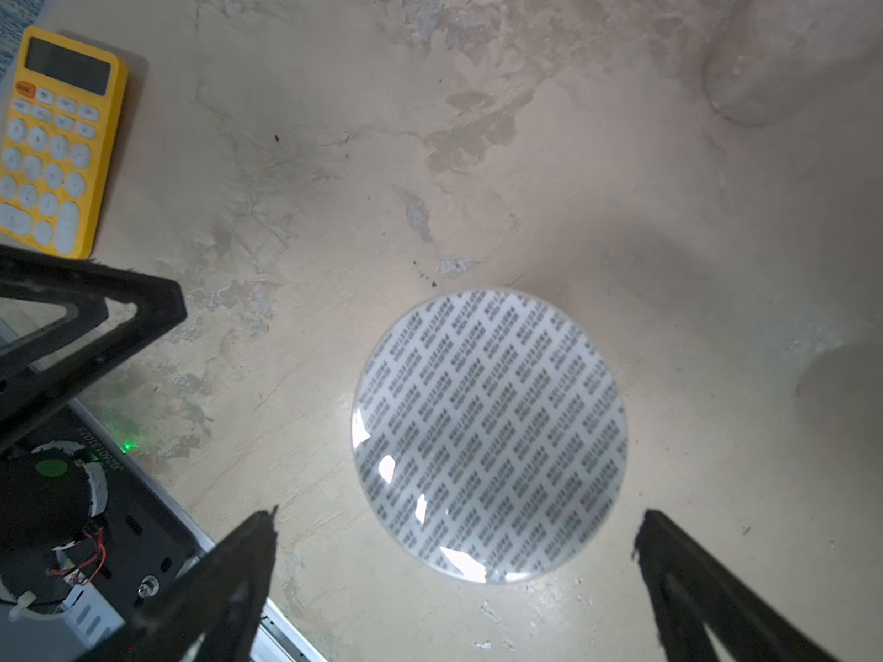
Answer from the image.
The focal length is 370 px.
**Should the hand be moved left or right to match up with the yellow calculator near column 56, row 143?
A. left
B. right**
A.

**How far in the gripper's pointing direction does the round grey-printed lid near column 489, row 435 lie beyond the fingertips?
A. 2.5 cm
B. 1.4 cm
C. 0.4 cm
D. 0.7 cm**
A.

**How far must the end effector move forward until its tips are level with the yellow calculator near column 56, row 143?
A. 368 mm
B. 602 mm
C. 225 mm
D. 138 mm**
C.

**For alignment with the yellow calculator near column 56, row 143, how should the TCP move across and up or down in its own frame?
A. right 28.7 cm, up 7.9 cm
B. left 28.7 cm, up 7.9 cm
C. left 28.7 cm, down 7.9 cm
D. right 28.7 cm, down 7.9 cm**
B.

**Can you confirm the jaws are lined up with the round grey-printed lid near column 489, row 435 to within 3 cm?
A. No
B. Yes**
B.

